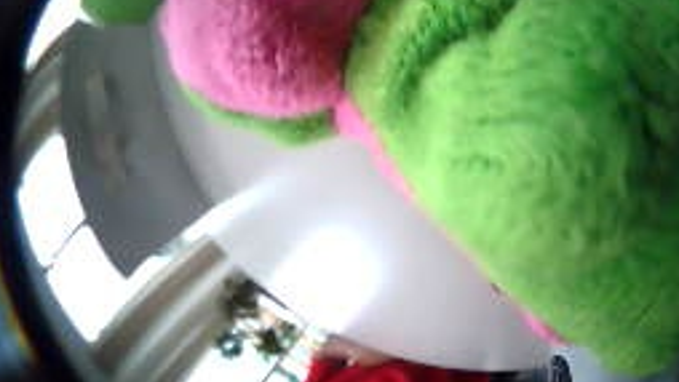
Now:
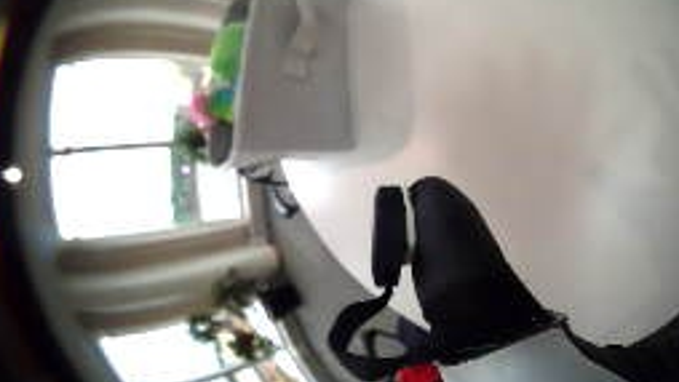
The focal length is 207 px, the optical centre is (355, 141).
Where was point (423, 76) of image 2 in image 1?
[220, 142]
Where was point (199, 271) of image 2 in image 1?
[197, 293]
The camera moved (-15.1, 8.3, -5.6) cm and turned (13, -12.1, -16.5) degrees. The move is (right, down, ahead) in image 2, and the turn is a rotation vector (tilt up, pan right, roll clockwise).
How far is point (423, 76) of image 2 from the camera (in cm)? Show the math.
Match in image 1: (220, 142)
Lens distortion: too large to triangulate
Depth ≈ 21.9 cm
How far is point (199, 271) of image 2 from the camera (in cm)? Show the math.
Match in image 1: (197, 293)
Lens distortion: too large to triangulate
Depth ≈ 130.8 cm
